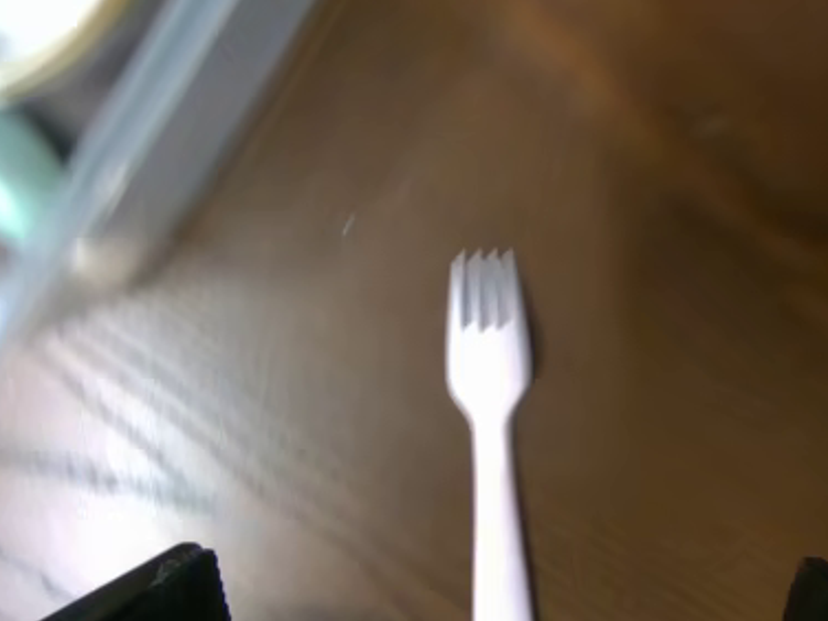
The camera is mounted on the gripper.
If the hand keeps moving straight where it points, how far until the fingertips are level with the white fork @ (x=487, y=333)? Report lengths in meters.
The forward offset of the white fork @ (x=487, y=333) from the gripper's fingertips along the gripper's axis is 0.144 m.
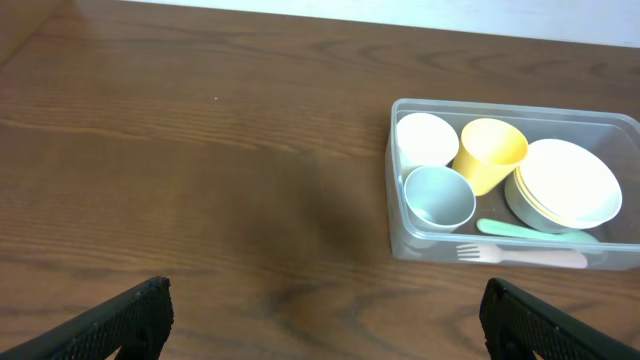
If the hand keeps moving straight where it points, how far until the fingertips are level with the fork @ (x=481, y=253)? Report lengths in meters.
The forward offset of the fork @ (x=481, y=253) from the gripper's fingertips along the gripper's axis is 0.211 m.
